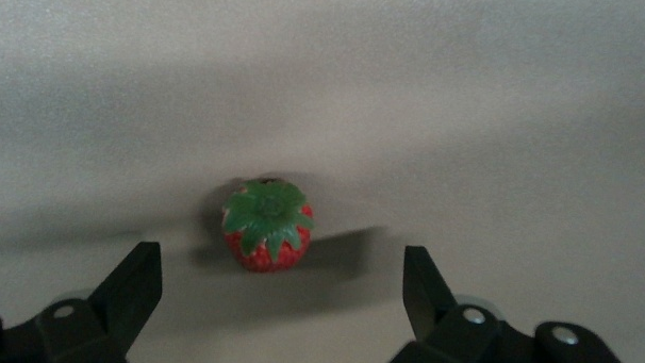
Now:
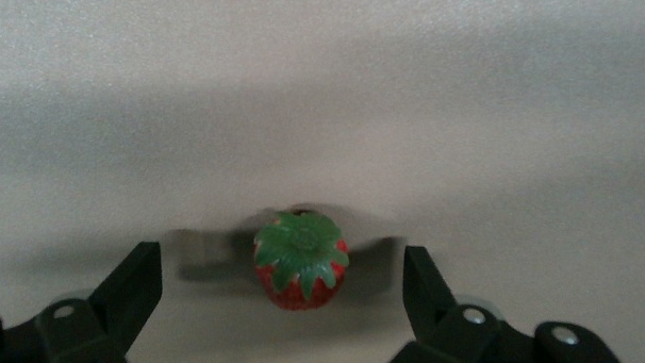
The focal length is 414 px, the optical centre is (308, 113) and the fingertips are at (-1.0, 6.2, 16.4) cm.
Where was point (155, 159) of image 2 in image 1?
[121, 133]
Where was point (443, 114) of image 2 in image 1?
[401, 83]
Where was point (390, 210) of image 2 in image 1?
[352, 176]
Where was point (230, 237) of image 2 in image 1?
[198, 208]
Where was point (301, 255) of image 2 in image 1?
[268, 220]
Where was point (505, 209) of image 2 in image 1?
[459, 171]
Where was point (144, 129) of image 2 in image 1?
[108, 104]
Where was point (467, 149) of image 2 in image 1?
[424, 116]
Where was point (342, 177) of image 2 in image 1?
[306, 146]
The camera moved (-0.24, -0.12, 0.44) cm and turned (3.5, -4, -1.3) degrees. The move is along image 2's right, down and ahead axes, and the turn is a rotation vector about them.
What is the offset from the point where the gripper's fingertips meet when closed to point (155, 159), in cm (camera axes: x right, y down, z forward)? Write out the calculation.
Match in image 1: (121, 133)
Lens distortion: small
Corrected for the turn = (121, 133) rotated by (-3.5, 4, 1.3) degrees = (153, 154)
Parallax in y = 154 - 159 = -5 px, too small to triangulate
Estimated depth ≈ 14.7 cm
Right of the camera = (x - centre x) * depth / focal length = (155 - 308) * 14.7 / 414 = -5.4 cm
Down from the camera = (y - centre y) * depth / focal length = (159 - 113) * 14.7 / 414 = 1.6 cm
Offset = (right, down, depth) - fingertips = (-5.4, 1.6, 14.7) - (-1.0, 6.2, 16.4) = (-4.4, -4.6, -1.7) cm
Between the fingers? no
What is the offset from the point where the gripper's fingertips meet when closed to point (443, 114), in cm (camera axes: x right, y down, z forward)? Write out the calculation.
Match in image 1: (401, 83)
Lens distortion: small
Corrected for the turn = (401, 83) rotated by (-3.5, 4, 1.3) degrees = (432, 111)
Parallax in x = 432 - 443 = -11 px
Pixels from centre = 432 - 308 = 124 px
Depth = (focal length * move right - pixels from centre * move ahead) / parallax = (414 * (-0.24) - 124 * 0.44) / (-11) = (-99.36 - 54.56) / (-11) = -153.92 / (-11) = 14.0 cm
Right of the camera = (x - centre x) * depth / focal length = (443 - 308) * 14.0 / 414 = 4.6 cm
Down from the camera = (y - centre y) * depth / focal length = (114 - 113) * 14.0 / 414 = 0.0 cm
Offset = (right, down, depth) - fingertips = (4.6, 0.0, 14.0) - (-1.0, 6.2, 16.4) = (5.6, -6.2, -2.4) cm
Between the fingers? no
